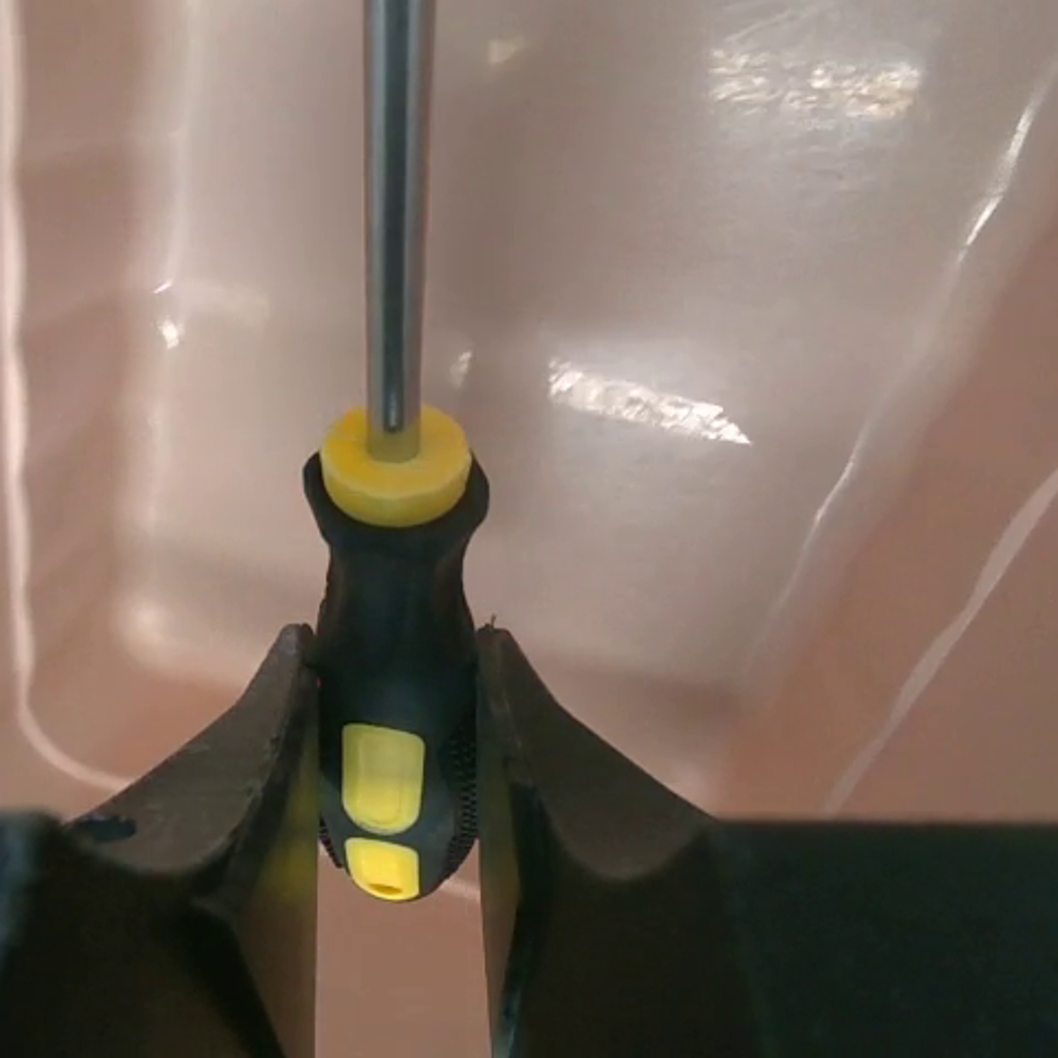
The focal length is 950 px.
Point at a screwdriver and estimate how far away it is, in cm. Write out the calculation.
Pixel: (397, 494)
Edges: (320, 450), (470, 450)
Size in the image = 470 - 320 = 150 px
True size ≈ 1.8 cm
Depth = focal length · true size / size in the image = 950 · 1.8 / 150 = 11.4 cm
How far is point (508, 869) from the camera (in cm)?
9.4
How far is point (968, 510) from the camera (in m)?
0.18
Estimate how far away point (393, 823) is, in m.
0.14
